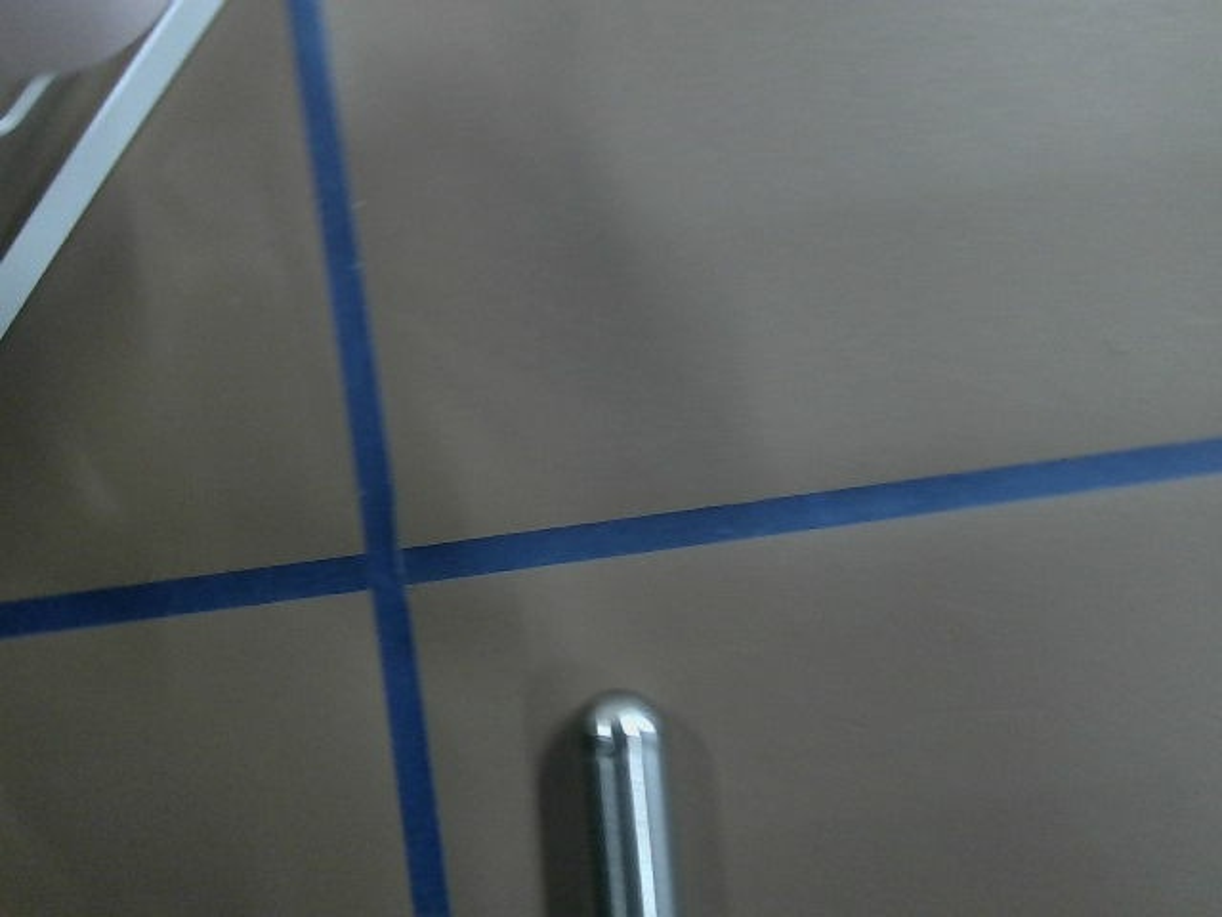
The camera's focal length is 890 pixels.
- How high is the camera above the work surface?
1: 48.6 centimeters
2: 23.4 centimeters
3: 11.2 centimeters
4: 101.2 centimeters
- 2: 23.4 centimeters
